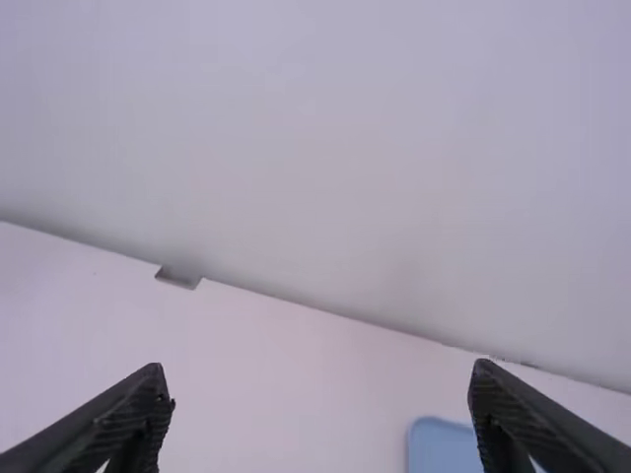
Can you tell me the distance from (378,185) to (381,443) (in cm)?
31.5

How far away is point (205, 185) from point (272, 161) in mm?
109

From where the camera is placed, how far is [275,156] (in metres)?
0.50

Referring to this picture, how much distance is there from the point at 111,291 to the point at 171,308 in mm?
88

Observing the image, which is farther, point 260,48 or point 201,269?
point 201,269

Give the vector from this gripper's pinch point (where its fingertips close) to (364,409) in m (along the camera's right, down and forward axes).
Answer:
(0.059, 0.177, 0.390)

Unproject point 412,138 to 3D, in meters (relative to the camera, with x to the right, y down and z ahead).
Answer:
(0.114, -0.123, 0.461)

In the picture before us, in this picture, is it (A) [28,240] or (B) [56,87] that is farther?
(A) [28,240]

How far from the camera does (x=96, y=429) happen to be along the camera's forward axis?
6.6cm

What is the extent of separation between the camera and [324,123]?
0.47 metres

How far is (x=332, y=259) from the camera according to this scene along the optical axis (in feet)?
1.90

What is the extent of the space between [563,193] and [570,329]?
234mm

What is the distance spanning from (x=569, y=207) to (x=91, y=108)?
629 millimetres

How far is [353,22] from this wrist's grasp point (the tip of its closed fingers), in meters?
0.41

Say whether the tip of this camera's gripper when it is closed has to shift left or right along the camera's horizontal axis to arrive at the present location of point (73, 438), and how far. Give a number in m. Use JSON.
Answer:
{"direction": "left", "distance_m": 0.039}

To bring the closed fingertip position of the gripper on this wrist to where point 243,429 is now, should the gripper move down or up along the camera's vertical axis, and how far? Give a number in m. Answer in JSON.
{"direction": "down", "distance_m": 0.177}

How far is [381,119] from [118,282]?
0.43m

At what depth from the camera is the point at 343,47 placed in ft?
1.38

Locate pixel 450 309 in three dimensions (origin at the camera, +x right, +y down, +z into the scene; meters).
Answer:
(0.205, 0.106, 0.594)

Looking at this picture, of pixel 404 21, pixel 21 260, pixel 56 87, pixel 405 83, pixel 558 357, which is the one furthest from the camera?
pixel 558 357

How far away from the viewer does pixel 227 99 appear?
472 mm

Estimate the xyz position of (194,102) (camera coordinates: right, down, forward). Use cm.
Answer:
(-15.3, -17.3, 48.1)

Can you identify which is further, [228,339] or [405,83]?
[228,339]

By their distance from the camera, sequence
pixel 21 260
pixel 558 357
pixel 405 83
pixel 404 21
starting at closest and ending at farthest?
1. pixel 404 21
2. pixel 405 83
3. pixel 21 260
4. pixel 558 357

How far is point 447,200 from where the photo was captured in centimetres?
49.8

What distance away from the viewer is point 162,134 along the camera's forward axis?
1.682ft

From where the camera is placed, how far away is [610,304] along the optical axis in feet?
1.78
